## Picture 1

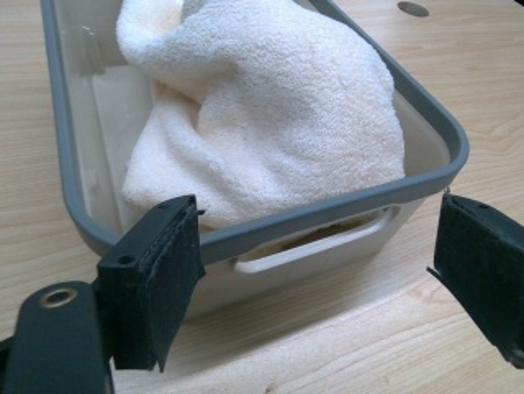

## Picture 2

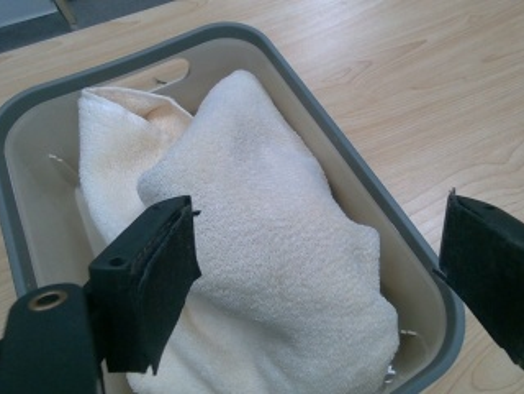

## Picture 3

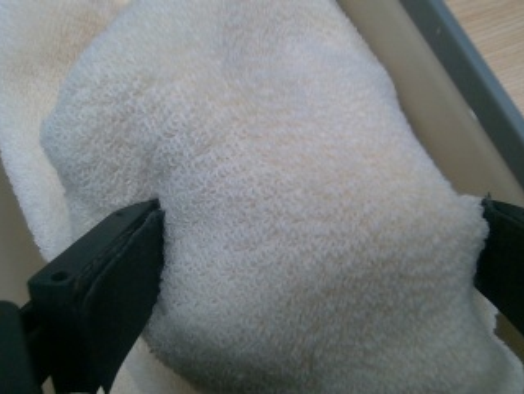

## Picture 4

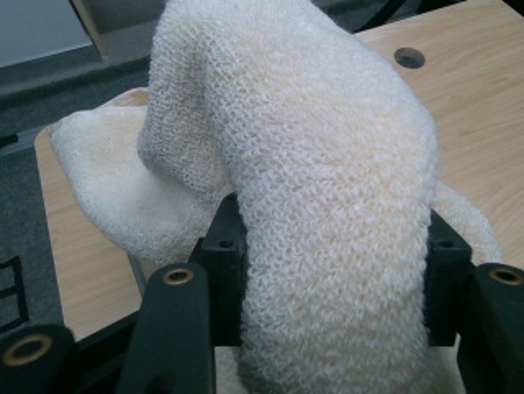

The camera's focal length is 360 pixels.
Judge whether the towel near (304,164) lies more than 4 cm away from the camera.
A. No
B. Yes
B. Yes

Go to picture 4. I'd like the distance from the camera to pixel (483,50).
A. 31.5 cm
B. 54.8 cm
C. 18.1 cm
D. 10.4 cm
B. 54.8 cm

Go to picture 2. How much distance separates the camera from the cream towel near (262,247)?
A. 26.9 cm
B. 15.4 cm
B. 15.4 cm

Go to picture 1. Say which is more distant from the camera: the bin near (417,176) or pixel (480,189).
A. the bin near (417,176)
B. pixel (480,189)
B. pixel (480,189)

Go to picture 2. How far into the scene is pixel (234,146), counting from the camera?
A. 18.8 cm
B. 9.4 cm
A. 18.8 cm

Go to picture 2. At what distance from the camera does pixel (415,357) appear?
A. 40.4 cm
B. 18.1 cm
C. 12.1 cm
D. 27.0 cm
B. 18.1 cm

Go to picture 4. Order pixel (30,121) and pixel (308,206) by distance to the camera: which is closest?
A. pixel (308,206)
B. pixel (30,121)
A. pixel (308,206)

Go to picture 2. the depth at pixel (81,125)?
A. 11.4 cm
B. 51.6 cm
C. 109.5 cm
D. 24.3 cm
D. 24.3 cm

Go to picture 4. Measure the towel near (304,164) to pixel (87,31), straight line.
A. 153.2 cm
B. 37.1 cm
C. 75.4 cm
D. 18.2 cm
A. 153.2 cm

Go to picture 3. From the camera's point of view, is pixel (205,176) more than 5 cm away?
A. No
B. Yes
B. Yes

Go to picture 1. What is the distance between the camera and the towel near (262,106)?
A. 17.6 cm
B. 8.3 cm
A. 17.6 cm

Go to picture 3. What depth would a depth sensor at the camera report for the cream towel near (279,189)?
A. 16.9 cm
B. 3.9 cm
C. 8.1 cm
C. 8.1 cm

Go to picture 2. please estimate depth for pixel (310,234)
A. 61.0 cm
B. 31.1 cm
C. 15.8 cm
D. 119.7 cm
C. 15.8 cm

